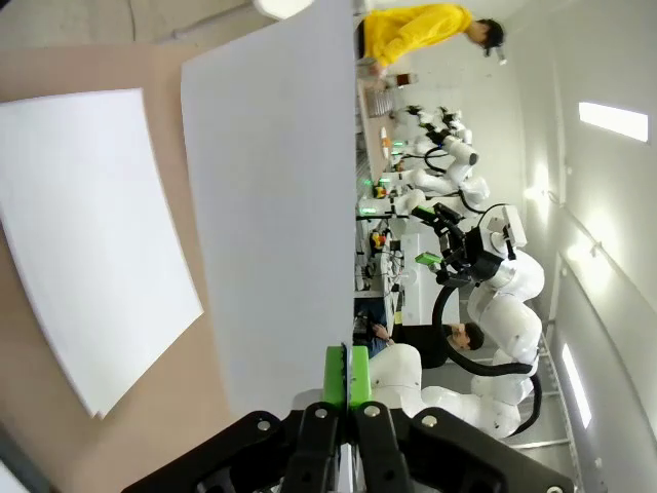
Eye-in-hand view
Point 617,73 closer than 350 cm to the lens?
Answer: Yes
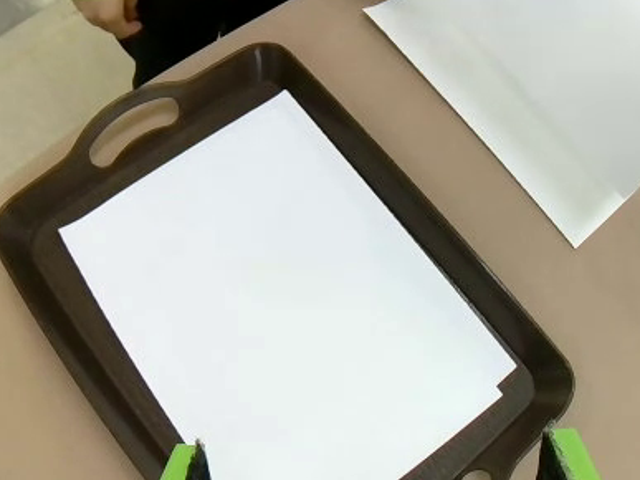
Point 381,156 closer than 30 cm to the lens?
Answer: No
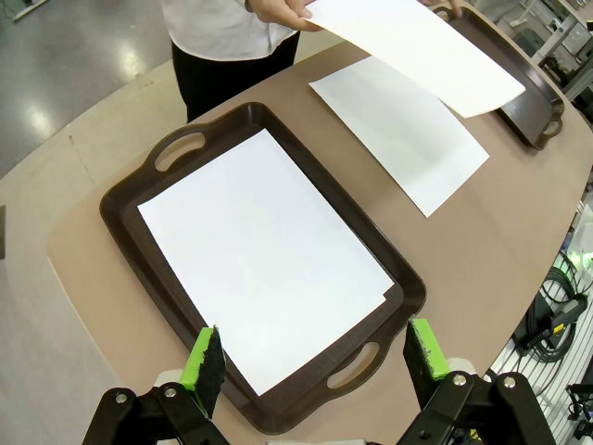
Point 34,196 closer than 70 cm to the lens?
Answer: No
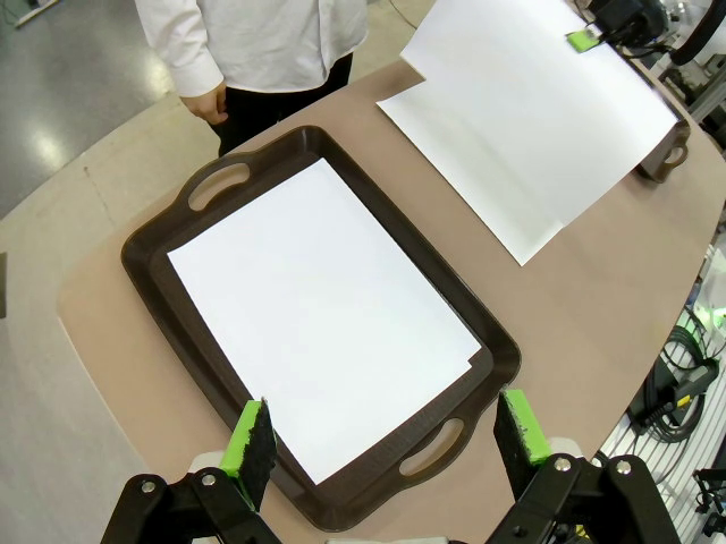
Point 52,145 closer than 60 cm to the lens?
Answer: No
